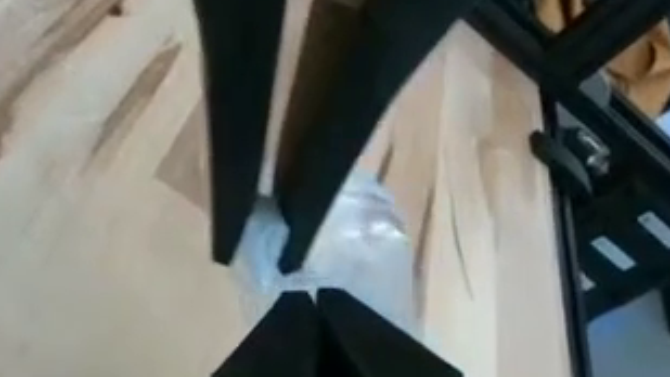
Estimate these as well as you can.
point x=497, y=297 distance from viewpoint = 0.358 m.
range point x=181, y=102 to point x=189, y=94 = 0.009 m.
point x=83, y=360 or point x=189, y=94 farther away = Point x=189, y=94.
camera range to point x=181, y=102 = 0.285 m.
